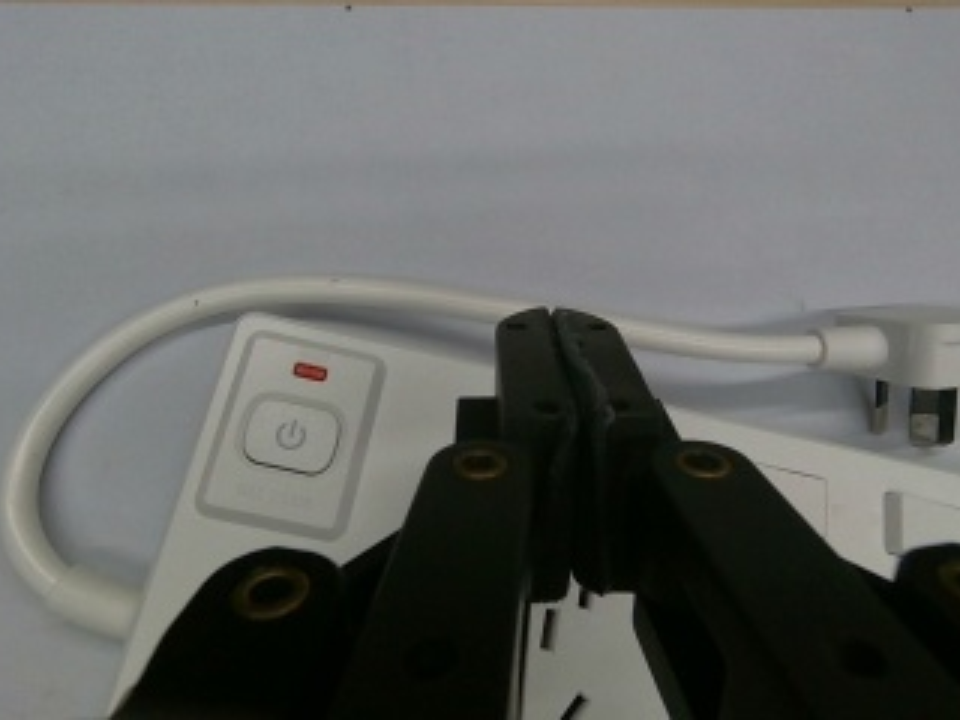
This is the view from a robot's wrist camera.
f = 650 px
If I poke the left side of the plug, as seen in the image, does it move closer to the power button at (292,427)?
no

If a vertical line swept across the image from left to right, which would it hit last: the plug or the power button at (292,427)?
the plug

